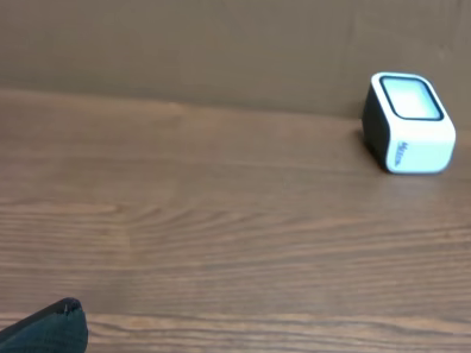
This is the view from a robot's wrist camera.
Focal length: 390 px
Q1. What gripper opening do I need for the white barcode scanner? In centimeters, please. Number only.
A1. 11.5

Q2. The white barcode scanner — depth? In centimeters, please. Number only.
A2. 45.8

